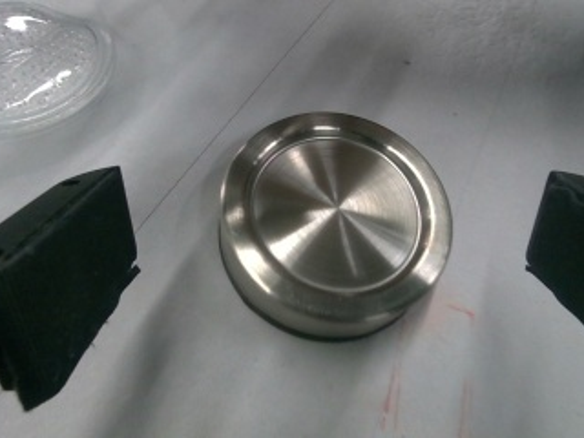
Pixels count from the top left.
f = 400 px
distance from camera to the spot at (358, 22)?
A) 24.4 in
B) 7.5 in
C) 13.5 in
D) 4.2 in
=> B) 7.5 in
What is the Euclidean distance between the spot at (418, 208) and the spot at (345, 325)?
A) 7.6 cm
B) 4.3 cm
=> B) 4.3 cm
